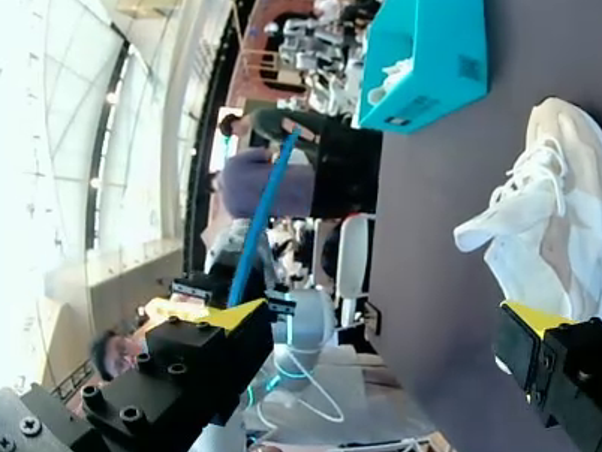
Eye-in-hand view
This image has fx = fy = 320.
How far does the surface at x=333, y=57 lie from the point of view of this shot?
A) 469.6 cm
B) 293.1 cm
A
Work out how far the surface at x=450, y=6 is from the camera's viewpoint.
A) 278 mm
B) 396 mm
B
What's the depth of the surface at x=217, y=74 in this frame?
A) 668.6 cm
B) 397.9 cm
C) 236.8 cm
A
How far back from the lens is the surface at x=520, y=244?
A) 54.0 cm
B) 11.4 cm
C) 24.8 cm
C
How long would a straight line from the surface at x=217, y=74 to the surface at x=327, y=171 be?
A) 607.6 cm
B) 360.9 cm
A
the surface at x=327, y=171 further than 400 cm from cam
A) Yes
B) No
B
